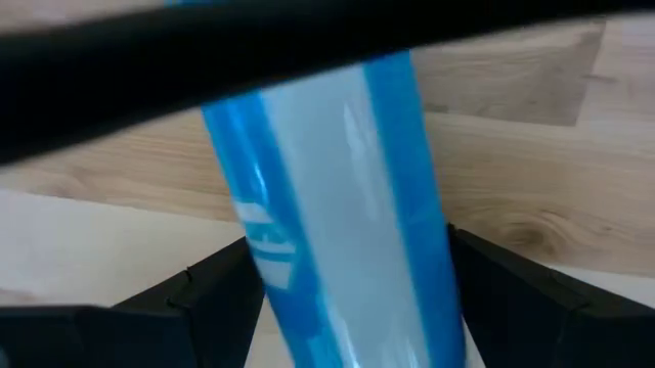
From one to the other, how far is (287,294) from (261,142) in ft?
0.124

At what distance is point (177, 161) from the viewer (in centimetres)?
11.1

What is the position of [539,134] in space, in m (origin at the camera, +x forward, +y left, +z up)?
(0.098, -0.062, 0.016)

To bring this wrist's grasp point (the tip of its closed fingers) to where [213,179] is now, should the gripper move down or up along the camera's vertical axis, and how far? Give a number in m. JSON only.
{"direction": "up", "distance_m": 0.022}

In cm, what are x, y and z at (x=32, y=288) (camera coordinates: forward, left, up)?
(13.5, 12.2, -4.2)

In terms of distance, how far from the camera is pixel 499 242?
11.1 cm

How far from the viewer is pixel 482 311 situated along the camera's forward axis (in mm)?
83

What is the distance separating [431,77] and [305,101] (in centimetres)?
4.6

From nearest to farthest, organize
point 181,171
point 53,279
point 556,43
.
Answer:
point 556,43, point 181,171, point 53,279

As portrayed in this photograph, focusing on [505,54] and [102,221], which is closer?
[505,54]

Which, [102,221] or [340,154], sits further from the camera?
[102,221]

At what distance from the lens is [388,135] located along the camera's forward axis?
7.2cm

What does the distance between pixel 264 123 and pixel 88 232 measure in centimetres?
9.9

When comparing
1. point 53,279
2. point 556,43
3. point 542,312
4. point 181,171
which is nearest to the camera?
point 542,312

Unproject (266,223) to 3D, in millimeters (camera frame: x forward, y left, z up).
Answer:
(77, 15, -8)

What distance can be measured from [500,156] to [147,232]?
0.124m

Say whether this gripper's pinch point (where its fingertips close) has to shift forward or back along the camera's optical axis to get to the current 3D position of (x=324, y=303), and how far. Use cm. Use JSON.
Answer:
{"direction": "back", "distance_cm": 3.1}

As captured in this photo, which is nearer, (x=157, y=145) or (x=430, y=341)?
(x=430, y=341)

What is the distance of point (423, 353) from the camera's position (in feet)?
0.269

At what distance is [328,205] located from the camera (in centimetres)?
7.3

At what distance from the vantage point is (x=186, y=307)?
0.059m

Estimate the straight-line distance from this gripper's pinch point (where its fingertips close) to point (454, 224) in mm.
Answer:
32

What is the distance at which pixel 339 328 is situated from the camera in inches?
3.14

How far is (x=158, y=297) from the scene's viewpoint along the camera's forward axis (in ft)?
0.205

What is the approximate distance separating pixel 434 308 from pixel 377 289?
0.056ft

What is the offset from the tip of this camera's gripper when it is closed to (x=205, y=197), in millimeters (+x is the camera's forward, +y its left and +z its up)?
(5, 53, 16)
